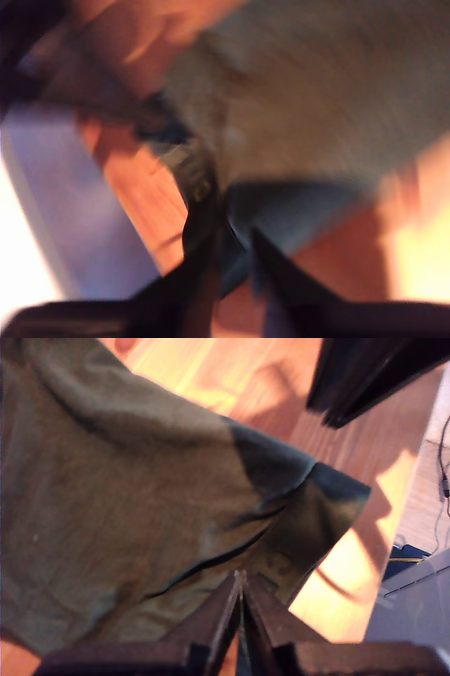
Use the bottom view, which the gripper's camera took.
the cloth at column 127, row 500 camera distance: 21.0 centimetres
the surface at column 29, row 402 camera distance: 22.7 centimetres
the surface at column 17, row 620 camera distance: 18.5 centimetres
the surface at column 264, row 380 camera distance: 24.9 centimetres
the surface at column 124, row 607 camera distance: 18.8 centimetres
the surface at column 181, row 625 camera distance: 8.8 centimetres
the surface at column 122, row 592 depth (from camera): 19.1 centimetres
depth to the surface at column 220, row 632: 8.4 centimetres
